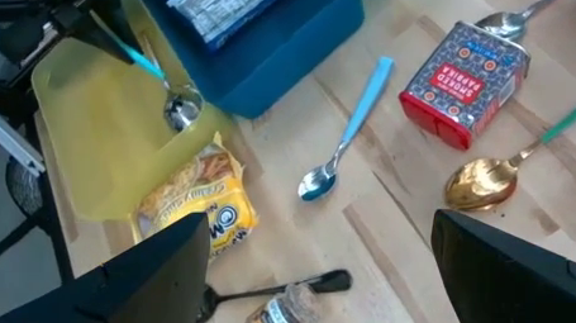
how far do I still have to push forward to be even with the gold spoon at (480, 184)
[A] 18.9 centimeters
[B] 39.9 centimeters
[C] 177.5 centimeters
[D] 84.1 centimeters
[A]
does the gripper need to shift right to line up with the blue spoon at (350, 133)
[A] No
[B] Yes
[B]
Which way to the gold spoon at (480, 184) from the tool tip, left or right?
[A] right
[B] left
[A]
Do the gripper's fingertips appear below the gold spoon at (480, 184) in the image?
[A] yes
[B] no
[A]
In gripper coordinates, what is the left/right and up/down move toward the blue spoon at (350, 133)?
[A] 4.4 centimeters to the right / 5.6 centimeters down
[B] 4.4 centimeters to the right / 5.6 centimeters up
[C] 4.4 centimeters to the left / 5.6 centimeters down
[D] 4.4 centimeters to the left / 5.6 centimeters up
[A]
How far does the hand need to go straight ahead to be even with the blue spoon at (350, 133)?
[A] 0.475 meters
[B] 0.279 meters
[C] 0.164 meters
[B]
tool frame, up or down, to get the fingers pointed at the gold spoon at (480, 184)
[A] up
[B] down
[B]
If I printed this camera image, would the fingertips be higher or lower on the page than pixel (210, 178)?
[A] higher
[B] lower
[B]
